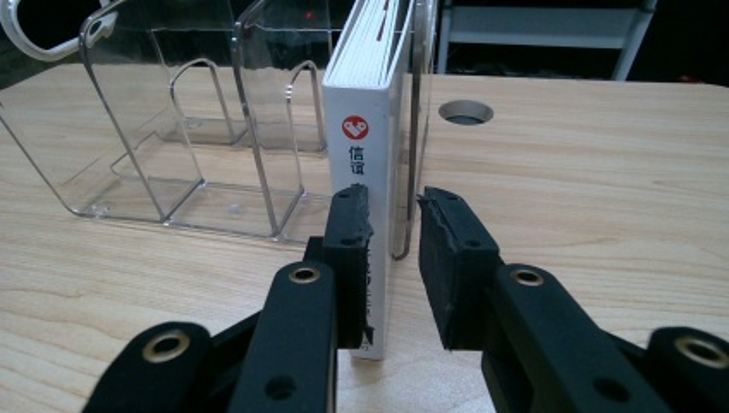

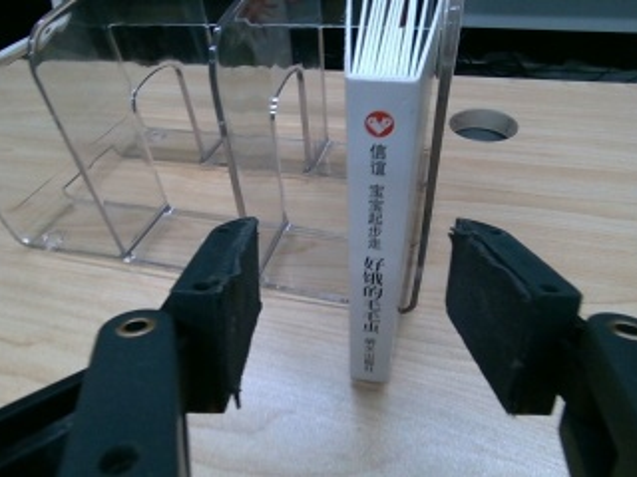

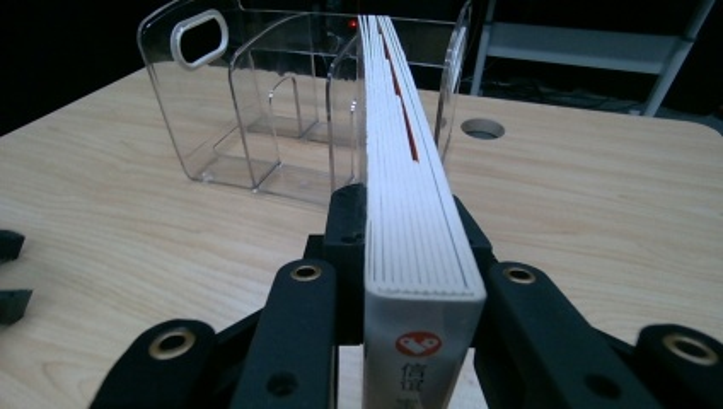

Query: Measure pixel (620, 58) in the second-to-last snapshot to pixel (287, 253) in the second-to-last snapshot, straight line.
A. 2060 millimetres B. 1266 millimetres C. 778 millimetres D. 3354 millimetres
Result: A. 2060 millimetres
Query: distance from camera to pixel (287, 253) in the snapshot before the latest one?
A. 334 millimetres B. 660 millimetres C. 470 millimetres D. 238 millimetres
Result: D. 238 millimetres
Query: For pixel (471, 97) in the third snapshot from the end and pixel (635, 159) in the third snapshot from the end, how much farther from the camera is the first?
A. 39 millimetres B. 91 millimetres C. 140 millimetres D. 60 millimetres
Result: B. 91 millimetres
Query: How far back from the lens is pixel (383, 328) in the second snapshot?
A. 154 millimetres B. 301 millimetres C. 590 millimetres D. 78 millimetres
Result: A. 154 millimetres
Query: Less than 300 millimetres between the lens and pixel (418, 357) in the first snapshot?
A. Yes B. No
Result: A. Yes
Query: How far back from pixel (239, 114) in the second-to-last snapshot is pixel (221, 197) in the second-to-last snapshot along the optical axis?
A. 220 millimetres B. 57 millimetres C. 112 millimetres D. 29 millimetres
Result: C. 112 millimetres
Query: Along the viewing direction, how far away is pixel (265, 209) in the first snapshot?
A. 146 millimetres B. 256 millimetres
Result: B. 256 millimetres
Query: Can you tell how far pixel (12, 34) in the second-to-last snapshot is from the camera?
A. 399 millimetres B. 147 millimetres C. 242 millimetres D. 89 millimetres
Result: C. 242 millimetres
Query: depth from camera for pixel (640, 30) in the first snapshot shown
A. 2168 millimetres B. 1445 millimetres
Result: B. 1445 millimetres
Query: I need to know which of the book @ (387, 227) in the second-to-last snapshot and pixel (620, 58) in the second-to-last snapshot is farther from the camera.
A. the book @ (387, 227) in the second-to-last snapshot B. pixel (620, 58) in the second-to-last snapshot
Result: B. pixel (620, 58) in the second-to-last snapshot
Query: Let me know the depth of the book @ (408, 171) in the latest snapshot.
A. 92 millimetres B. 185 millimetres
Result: A. 92 millimetres
